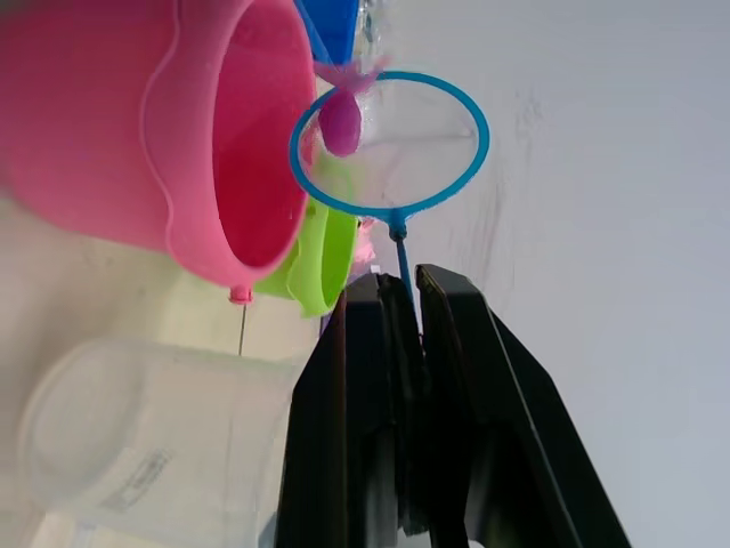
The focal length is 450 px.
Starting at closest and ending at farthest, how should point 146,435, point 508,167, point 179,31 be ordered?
point 179,31, point 146,435, point 508,167

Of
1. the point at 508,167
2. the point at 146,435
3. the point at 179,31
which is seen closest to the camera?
the point at 179,31

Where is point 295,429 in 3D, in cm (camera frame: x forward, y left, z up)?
(6.0, 0.9, -2.1)

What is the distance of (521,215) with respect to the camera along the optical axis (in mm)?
703

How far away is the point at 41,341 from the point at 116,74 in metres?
0.122

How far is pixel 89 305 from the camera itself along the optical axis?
20.6 cm

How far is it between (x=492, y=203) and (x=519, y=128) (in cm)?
12.3

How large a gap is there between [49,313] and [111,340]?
0.028 m

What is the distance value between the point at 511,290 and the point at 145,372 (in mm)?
615

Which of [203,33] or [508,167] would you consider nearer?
[203,33]

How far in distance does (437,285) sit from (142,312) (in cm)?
21.7

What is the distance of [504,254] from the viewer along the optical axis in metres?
0.717

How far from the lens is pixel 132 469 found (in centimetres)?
18.1

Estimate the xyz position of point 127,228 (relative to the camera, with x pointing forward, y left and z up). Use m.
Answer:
(0.157, 0.084, 0.015)

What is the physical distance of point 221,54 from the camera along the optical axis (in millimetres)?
126

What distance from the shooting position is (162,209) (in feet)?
0.464

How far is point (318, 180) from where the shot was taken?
0.504 ft

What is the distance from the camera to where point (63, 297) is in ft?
0.627

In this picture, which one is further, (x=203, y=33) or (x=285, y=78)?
(x=285, y=78)

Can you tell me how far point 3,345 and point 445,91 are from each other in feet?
0.660

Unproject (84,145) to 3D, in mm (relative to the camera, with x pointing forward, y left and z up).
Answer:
(136, 86, 39)

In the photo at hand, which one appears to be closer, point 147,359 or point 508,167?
point 147,359

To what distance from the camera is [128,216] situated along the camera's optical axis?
0.149 metres
